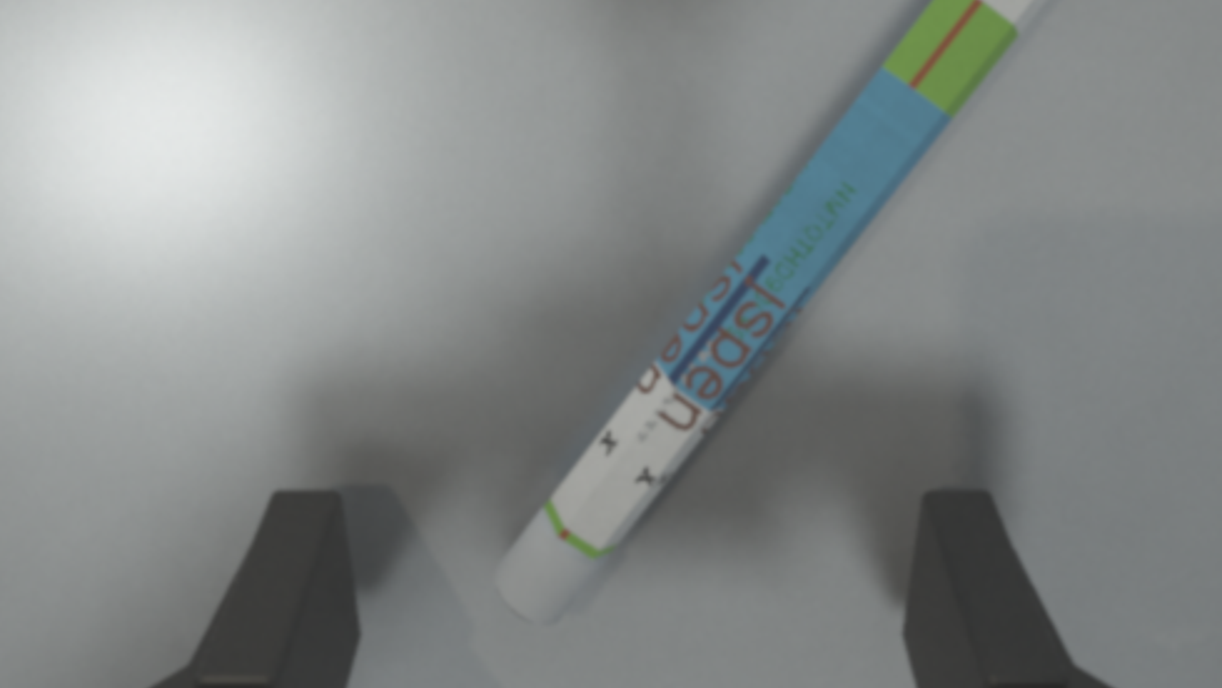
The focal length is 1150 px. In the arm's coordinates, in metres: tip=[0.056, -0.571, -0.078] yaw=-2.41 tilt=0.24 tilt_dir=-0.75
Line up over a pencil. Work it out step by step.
Pencil: pixel (809, 230)
Spot straight below the gripper: (633, 536)
Error right in the image ≈ 0.020 m
Error up in the image ≈ 0.045 m
Image right, in the arm's axes = (cos(yaw), sin(yaw)) = (cos(-2.41), sin(-2.41)) = (-0.744, -0.668)
Image up, in the arm's axes = (-sin(yaw), cos(yaw)) = (0.668, -0.744)
Move = error right × image right + error up × image up = 0.020 × (-0.744, -0.668) + 0.045 × (0.668, -0.744) = (0.015, -0.047) m
New position = tip + move = (0.056, -0.571) + (0.015, -0.047) = (0.071, -0.618) m
Distance to move = √(0.015² + (-0.047)²) = 0.049 m
Lined up before the move (within 0.02 m)? 0.049 ≥ 0.02, so no
